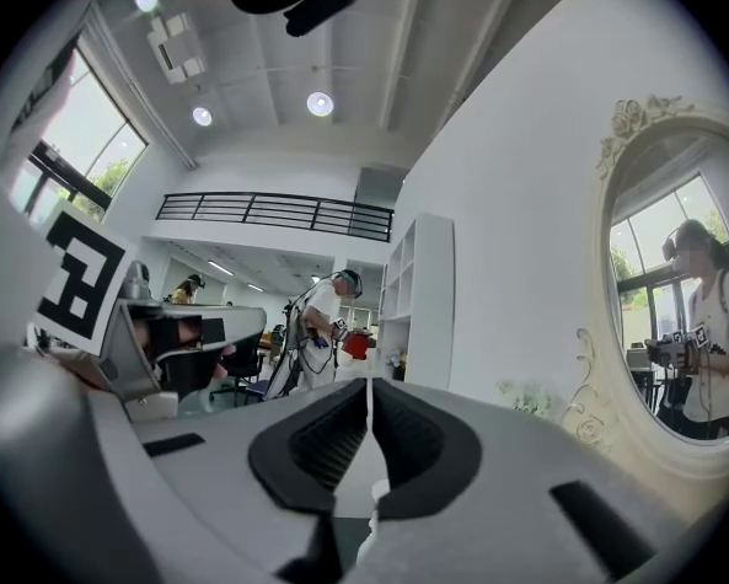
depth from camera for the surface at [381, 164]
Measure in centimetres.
Maybe 391.7 cm.
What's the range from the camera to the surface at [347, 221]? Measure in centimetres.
Depth: 363.0 cm.
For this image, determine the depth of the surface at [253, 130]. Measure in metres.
Around 3.632 m.
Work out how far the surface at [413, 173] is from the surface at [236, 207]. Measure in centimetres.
They're about 372.1 cm apart.
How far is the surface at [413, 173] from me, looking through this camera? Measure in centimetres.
Maybe 239.2 cm.
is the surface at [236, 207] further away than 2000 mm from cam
yes
